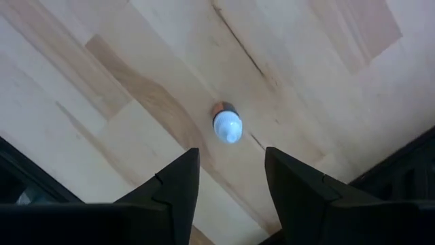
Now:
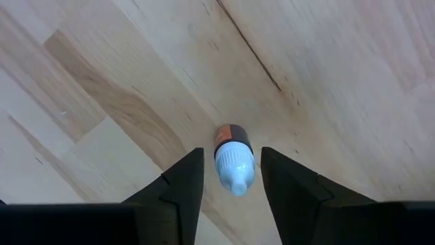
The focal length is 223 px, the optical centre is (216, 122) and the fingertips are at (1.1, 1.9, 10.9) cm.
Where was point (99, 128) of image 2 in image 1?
[127, 108]
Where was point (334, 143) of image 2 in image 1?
[304, 114]
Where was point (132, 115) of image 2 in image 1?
[152, 97]
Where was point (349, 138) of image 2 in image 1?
[316, 110]
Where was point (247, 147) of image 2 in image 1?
[236, 114]
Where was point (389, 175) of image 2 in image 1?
[347, 139]
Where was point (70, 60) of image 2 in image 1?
[105, 56]
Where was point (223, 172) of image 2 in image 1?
[220, 129]
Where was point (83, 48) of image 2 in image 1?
[116, 47]
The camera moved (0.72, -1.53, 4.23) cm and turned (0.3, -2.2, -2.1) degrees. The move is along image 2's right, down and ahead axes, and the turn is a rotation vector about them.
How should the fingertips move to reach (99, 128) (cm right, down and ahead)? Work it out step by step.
Same point in image 1: (127, 108)
Lens distortion: small
Corrected for the turn = (127, 108) rotated by (-0.3, 2.2, 2.1) degrees = (137, 106)
Disparity in x = 137 - 99 = 38 px
Pixels from centre = 137 - 216 = -79 px
Depth = (focal length * move right - pixels from centre * move ahead) / disparity = (223 * 0.72 - (-79) * 4.23) / 38 = (160.56 - (-334.17)) / 38 = 494.73 / 38 = 13.0 cm
Right of the camera = (x - centre x) * depth / focal length = (99 - 216) * 13.0 / 223 = -6.8 cm
Down from the camera = (y - centre y) * depth / focal length = (128 - 122) * 13.0 / 223 = 0.3 cm
From the fingertips = (right, down, depth) - fingertips = (-6.8, 0.3, 13.0) - (1.1, 1.9, 10.9) = (-7.9, -1.6, 2.1) cm
Between the fingers? no
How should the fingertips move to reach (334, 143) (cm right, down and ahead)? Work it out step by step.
Same point in image 1: (304, 114)
Lens distortion: small
Corrected for the turn = (304, 114) rotated by (-0.3, 2.2, 2.1) degrees = (314, 118)
Disparity in y = 118 - 143 = -25 px
Pixels from centre = 118 - 122 = -4 px
Depth = (focal length * move down - pixels from centre * move ahead) / disparity = (223 * (-1.53) - (-4) * 4.23) / (-25) = (-341.19 - (-16.92)) / (-25) = -324.27 / (-25) = 13.0 cm
Right of the camera = (x - centre x) * depth / focal length = (334 - 216) * 13.0 / 223 = 6.9 cm
Down from the camera = (y - centre y) * depth / focal length = (143 - 122) * 13.0 / 223 = 1.2 cm
From the fingertips = (right, down, depth) - fingertips = (6.9, 1.2, 13.0) - (1.1, 1.9, 10.9) = (5.8, -0.7, 2.1) cm
Between the fingers? no
